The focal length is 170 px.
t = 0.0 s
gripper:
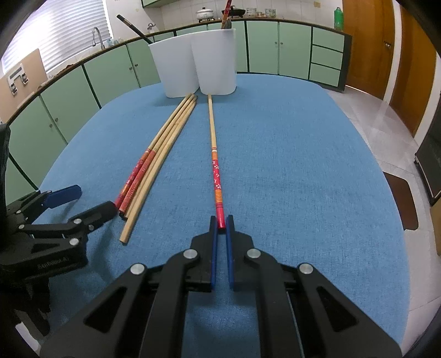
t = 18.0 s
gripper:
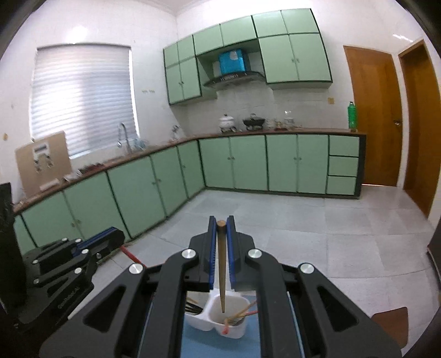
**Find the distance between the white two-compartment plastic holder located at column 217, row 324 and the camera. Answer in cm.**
22.2

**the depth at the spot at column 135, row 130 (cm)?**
195.1

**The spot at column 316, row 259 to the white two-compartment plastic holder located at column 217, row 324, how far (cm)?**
106.5

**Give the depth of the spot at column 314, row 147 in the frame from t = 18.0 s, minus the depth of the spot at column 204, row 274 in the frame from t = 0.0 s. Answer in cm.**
153.9

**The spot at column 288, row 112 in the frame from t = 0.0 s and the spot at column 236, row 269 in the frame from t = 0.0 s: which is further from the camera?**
spot at column 288, row 112 in the frame from t = 0.0 s

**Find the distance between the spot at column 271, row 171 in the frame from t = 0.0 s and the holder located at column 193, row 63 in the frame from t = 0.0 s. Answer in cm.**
23.4

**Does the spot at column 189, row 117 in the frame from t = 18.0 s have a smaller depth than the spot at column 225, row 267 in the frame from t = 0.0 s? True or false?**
False

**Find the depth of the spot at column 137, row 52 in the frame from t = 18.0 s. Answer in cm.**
168.4

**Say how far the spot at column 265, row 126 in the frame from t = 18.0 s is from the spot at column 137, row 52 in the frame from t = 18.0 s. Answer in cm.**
215.0

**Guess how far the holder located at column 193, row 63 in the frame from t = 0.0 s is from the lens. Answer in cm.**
24.2

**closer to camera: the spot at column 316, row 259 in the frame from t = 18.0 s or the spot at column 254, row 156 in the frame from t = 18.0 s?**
spot at column 316, row 259 in the frame from t = 18.0 s

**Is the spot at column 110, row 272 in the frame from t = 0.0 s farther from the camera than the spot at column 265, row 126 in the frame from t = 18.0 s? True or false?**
False

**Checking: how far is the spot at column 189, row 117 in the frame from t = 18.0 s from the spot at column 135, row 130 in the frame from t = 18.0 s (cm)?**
112.8

